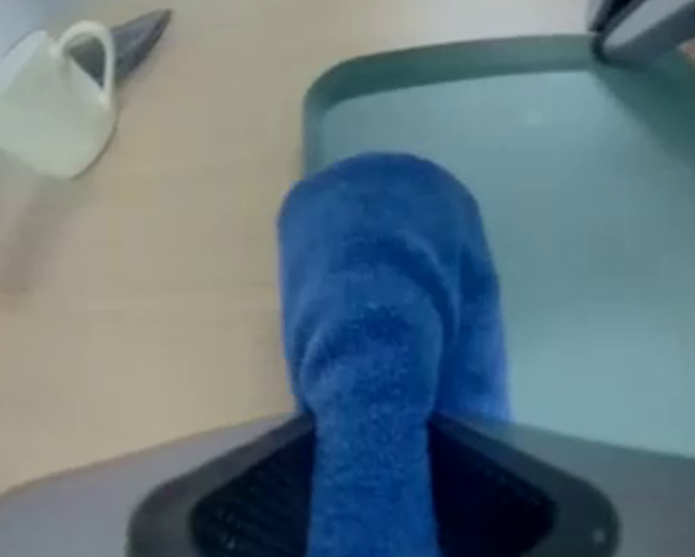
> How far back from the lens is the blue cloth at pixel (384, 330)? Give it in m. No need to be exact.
Approx. 0.10m.
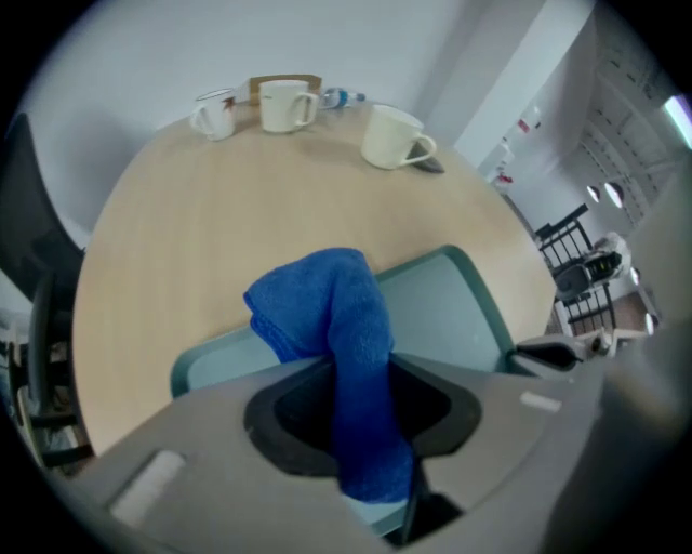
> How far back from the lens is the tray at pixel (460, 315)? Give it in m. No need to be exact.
Approx. 0.17m.
